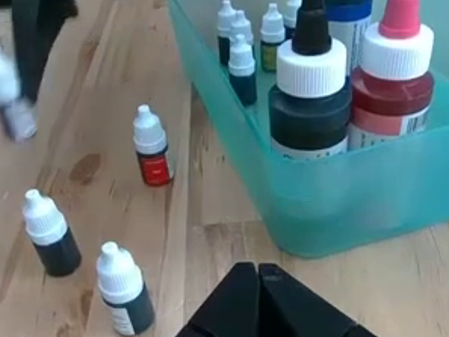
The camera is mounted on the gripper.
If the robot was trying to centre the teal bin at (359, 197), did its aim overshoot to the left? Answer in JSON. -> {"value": "yes"}
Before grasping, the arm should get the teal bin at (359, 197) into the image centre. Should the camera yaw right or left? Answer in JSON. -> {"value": "right"}
